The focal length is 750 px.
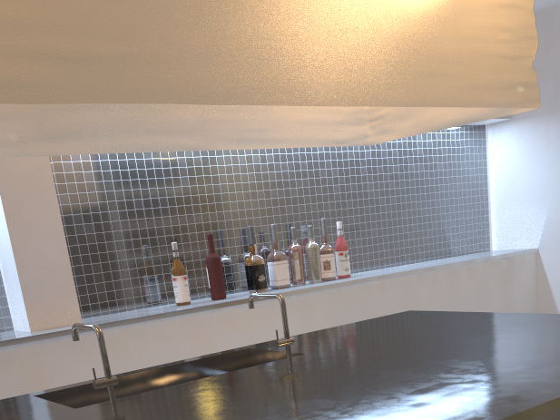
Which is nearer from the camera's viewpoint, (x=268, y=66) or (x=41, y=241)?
(x=268, y=66)

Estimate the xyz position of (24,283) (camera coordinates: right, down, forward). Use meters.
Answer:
(-0.61, 0.18, 1.87)

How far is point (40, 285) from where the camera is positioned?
189 centimetres

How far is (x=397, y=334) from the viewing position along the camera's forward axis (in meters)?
1.48

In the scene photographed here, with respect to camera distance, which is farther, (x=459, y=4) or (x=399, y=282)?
(x=399, y=282)

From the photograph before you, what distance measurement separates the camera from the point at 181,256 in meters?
2.26

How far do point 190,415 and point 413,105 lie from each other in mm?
582

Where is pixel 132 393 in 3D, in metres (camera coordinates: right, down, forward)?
(-0.27, 0.33, 1.37)

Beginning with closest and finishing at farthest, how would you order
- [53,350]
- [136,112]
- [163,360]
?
[136,112], [53,350], [163,360]

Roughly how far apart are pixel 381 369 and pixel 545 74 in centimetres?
206

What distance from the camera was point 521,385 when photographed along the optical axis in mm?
924

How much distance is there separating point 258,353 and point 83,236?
792mm

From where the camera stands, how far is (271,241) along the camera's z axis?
2359 mm

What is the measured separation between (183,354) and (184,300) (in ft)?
0.60

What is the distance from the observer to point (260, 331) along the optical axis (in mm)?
2151

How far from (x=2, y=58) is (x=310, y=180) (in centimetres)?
175

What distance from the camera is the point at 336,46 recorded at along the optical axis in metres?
1.14

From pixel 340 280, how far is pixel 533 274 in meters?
0.95

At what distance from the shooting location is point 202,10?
1.02m

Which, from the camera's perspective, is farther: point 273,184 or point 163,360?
point 273,184

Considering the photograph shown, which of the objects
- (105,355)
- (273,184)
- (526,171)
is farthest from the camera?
(526,171)

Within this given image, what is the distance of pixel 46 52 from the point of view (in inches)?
35.4

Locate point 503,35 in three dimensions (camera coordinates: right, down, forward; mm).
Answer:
(368, -270, 1359)
